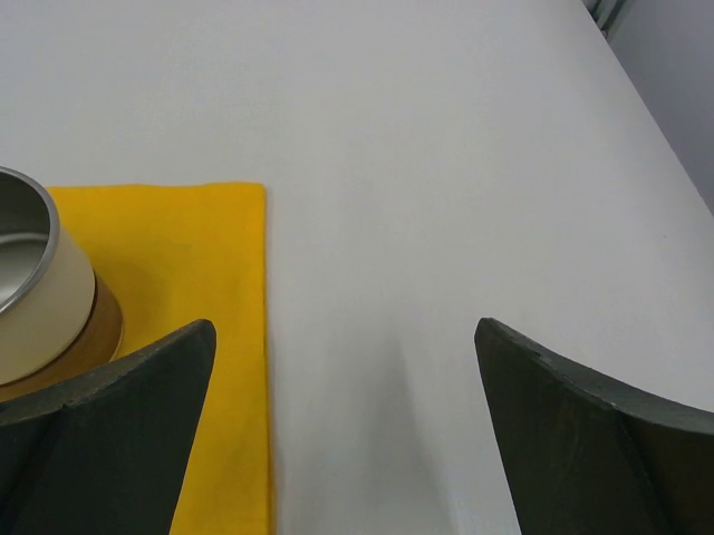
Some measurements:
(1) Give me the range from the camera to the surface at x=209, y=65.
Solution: 13.1 inches.
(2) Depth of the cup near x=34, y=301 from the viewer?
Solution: 5.8 inches.
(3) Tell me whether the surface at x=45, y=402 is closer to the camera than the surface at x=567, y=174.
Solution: Yes.
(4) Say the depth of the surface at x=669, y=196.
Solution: 11.9 inches.
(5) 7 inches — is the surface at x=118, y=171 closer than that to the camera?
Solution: No.
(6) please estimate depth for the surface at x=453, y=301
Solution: 9.5 inches.
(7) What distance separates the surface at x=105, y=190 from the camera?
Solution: 10.3 inches.
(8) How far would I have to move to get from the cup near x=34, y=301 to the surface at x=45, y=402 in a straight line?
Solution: 3.4 inches.
